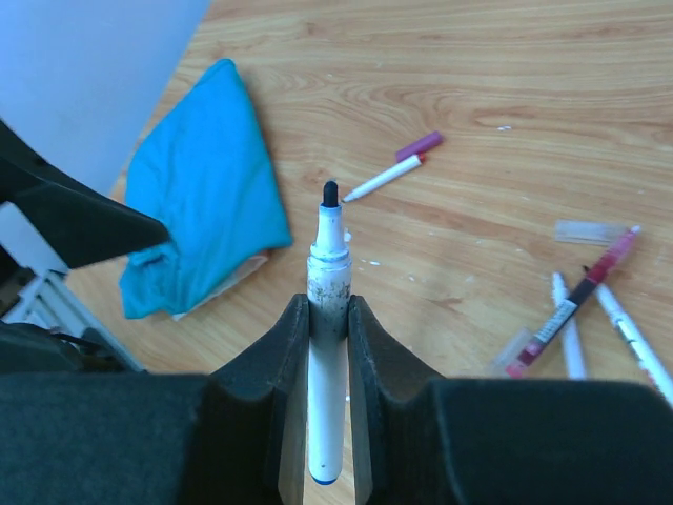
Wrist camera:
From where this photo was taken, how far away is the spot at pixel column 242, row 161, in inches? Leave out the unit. 17.8
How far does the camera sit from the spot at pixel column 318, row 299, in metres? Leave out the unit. 0.134
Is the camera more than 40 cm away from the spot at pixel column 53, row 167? no
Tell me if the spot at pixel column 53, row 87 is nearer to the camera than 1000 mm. yes
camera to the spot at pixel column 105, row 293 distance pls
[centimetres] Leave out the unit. 57.1
